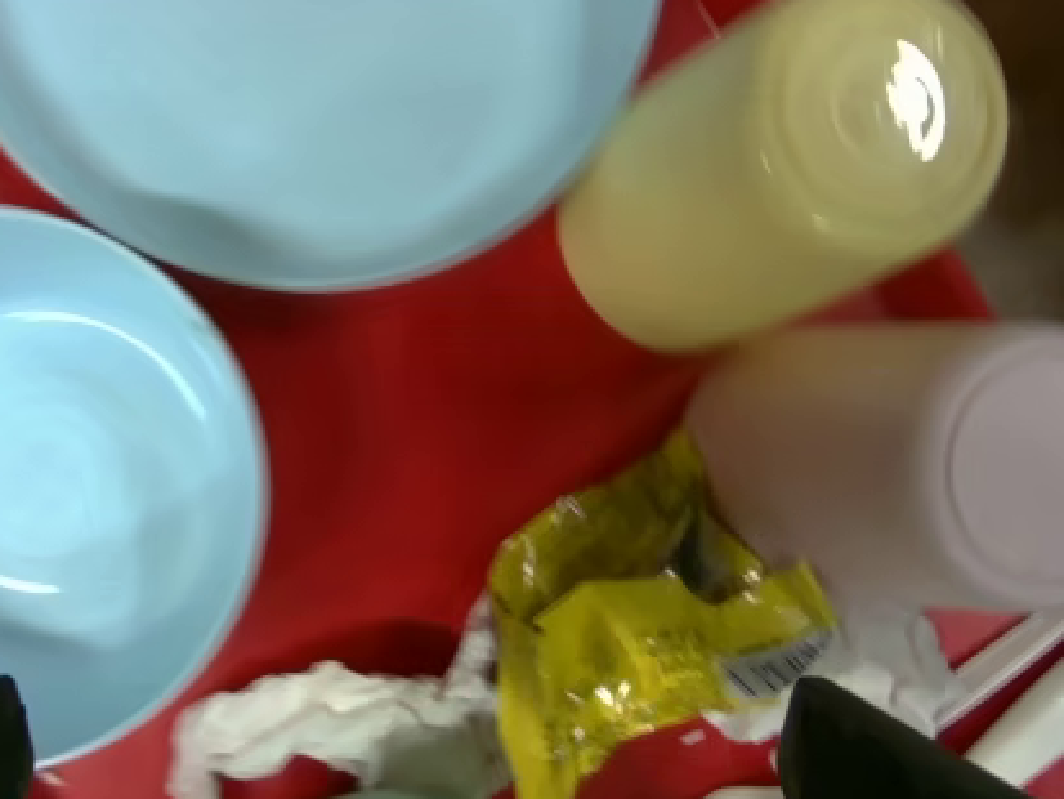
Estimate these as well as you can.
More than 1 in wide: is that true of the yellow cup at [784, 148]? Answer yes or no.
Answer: Yes
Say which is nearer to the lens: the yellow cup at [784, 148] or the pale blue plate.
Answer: The yellow cup
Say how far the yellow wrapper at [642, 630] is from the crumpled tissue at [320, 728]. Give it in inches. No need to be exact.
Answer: Roughly 3 in
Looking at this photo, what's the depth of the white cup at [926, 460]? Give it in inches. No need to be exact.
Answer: Roughly 6 in
